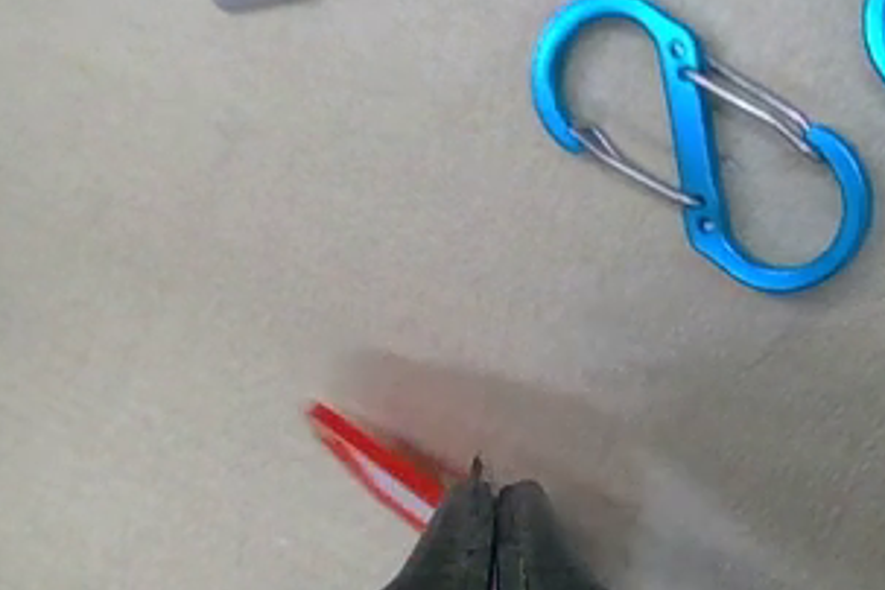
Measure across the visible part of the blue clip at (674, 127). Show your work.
Real span ≈ 5.1 cm
Edges: (544, 34), (853, 255)
Span in the image = √((853 − 544)² + (255 − 34)²) = 380 px
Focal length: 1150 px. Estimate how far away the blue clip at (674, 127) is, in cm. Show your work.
Depth = focal length × real span ÷ span in the image = 1150 × 5.1 ÷ 380 = 15.4 cm
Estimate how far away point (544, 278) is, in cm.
17.1
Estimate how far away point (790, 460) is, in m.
0.16
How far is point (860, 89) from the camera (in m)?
0.14
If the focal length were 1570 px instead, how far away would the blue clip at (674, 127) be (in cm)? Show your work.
Depth = focal length × real span ÷ span in the image = 1570 × 5.1 ÷ 380 = 21.1 cm
